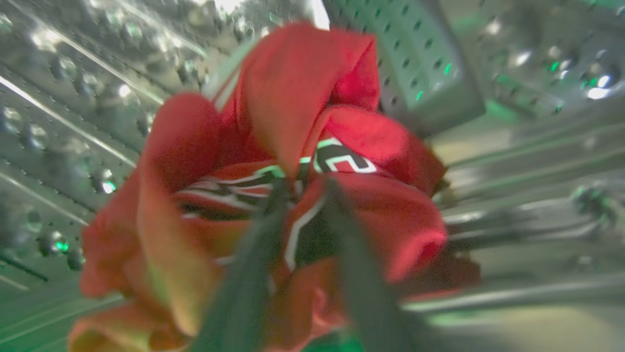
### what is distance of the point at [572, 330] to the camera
0.158 meters

